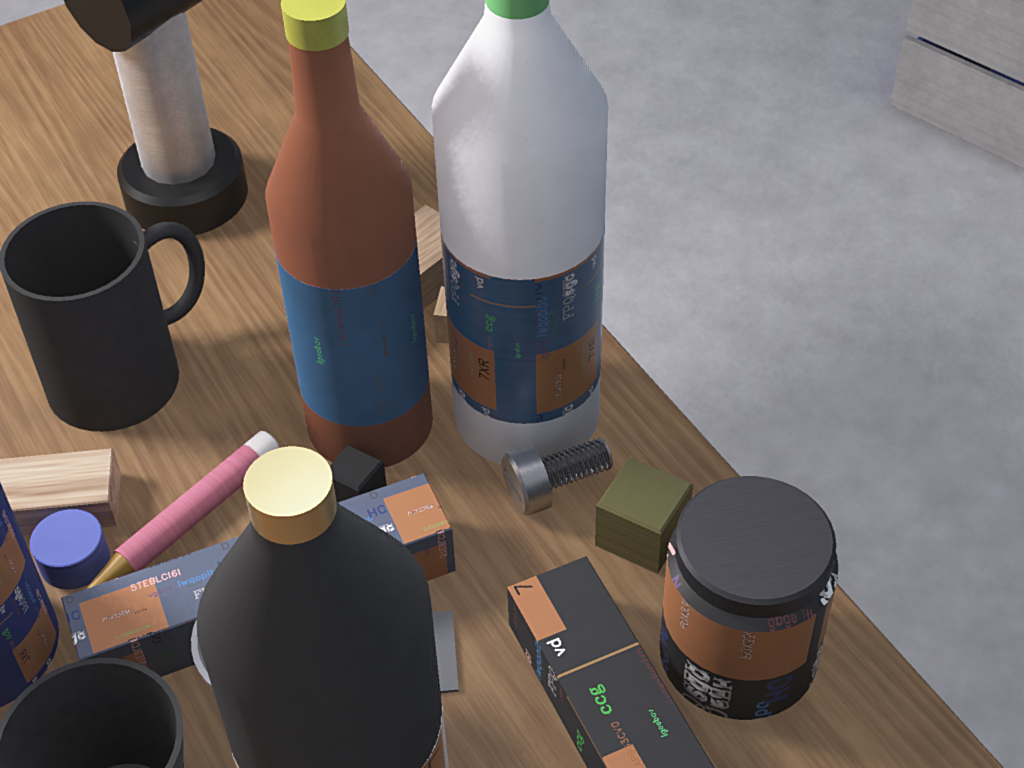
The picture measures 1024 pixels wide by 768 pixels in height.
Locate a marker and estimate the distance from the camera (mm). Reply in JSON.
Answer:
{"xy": [185, 511], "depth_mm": 905}

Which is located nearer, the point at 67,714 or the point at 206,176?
the point at 67,714

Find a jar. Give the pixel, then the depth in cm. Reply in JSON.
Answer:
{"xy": [747, 597], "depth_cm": 75.0}

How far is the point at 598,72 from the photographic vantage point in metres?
2.463

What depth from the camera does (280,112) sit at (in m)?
1.167

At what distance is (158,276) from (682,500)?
1.300ft

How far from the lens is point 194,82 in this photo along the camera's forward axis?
1.023 m

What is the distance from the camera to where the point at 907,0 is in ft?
8.430

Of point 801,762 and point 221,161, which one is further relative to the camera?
point 221,161

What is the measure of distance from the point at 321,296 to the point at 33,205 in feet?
1.187

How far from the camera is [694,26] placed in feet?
8.319

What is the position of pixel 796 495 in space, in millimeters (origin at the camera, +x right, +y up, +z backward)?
(140, -55, -789)

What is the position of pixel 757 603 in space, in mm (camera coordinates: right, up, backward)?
(115, -103, -749)

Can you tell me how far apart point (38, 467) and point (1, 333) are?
0.143 meters

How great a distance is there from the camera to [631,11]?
2.566m

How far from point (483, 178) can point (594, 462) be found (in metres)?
0.206

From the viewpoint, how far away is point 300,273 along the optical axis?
832 mm

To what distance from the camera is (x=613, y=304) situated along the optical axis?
213.1cm
